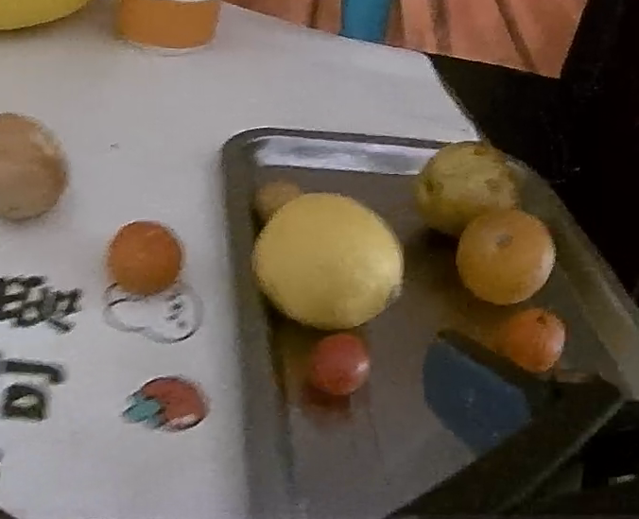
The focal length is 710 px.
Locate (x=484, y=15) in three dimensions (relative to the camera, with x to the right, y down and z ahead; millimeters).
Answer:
(239, -330, 920)

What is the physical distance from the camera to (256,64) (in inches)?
21.01

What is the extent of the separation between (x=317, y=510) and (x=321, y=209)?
0.12 metres

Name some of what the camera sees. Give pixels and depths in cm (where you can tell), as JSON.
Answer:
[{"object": "yellow-green pear-like fruit", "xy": [462, 186], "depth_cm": 35.6}, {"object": "little red tomato-like fruit", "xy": [337, 363], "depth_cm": 27.1}, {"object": "small mandarin", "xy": [531, 339], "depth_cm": 30.1}, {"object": "white table", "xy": [5, 68], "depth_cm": 42.9}, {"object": "small brownish fruit", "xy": [273, 196]}, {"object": "lone small orange", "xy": [144, 257], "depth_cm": 28.6}]

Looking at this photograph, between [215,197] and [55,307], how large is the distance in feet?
0.41

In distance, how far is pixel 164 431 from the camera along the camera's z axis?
24.4cm

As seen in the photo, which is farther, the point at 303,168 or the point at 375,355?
the point at 303,168

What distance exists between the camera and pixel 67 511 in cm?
20.5

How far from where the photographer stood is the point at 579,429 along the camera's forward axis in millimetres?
93

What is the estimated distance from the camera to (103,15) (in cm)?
54.0

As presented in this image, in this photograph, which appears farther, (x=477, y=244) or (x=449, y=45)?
(x=449, y=45)

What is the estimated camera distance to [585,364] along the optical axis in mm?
325

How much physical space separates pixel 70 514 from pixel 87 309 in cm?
10.0

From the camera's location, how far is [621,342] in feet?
1.09

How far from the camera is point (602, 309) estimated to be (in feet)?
1.15

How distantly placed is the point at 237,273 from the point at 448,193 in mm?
121

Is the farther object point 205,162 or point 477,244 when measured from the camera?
point 205,162

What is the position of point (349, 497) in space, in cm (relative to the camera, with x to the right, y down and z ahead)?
(1.3, 8.6, 24.2)
